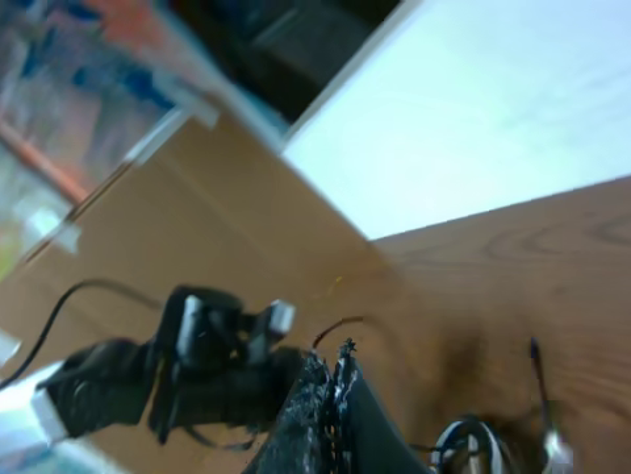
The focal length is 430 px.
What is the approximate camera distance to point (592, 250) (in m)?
0.52

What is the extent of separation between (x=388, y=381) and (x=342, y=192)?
1.855 feet

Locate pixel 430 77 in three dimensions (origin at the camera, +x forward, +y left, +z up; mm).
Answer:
(654, -178, 246)

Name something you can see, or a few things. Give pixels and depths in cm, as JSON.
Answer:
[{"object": "coil", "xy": [477, 445], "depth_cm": 42.2}]

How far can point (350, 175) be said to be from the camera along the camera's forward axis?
40.32 inches

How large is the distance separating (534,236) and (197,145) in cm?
79.3

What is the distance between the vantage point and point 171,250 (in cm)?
101.9

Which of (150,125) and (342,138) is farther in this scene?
(150,125)

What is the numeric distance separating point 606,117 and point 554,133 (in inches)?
2.79

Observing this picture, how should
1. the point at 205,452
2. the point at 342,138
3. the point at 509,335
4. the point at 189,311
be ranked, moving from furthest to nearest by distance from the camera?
the point at 205,452 > the point at 342,138 > the point at 509,335 > the point at 189,311

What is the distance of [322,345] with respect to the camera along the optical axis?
940 mm

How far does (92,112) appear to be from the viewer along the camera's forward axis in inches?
38.89

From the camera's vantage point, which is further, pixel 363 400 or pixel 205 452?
pixel 205 452

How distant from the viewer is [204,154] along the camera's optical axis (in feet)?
3.52

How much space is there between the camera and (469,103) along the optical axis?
0.64m

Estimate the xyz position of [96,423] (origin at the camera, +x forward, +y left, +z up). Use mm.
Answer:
(355, 182, -155)

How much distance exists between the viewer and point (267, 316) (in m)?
0.48

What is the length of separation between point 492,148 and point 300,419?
0.69m
